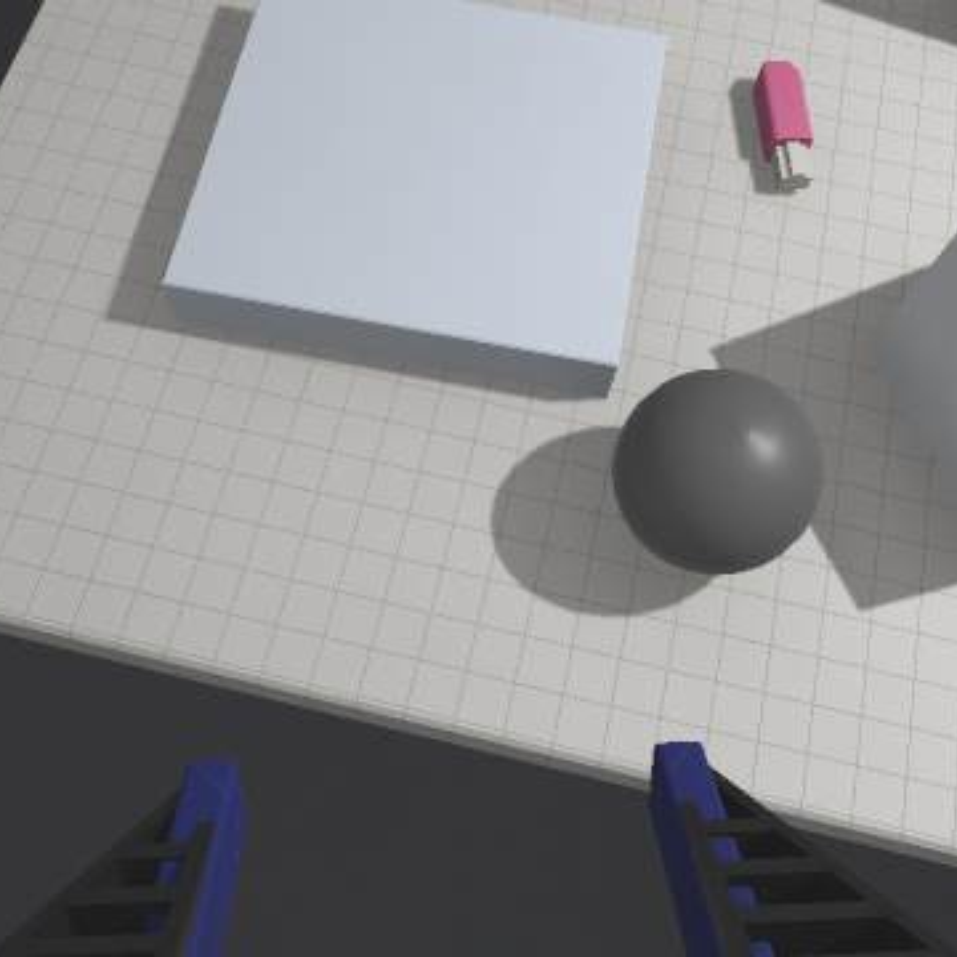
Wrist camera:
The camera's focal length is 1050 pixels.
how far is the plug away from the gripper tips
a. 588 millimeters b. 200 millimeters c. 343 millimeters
c

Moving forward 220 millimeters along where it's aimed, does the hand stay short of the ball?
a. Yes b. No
b

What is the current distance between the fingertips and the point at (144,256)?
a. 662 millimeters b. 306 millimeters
b

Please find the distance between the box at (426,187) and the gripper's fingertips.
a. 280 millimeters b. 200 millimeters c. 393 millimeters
a

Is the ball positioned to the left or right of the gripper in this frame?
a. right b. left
a

